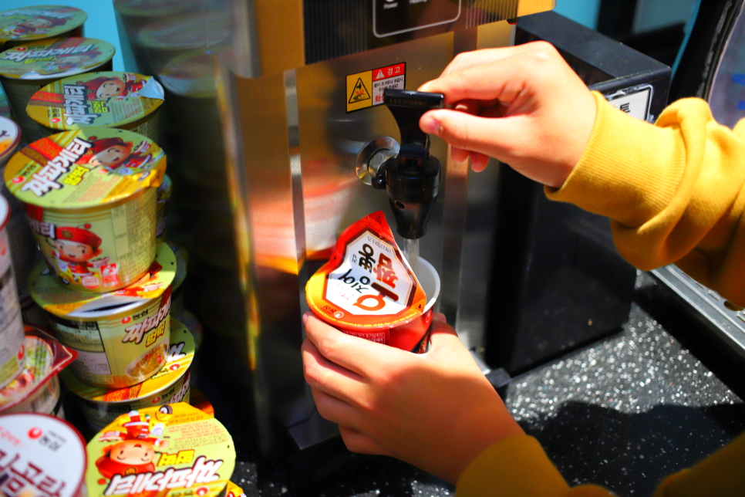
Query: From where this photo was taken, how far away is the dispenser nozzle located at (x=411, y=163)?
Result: 29.5 in
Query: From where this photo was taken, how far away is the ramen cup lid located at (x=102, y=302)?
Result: 28.9 in
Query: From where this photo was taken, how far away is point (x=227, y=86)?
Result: 27.9 in
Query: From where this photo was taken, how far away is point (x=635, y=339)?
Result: 40.8 in
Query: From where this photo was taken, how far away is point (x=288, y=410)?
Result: 34.9 in
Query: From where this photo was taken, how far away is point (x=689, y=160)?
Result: 27.7 in
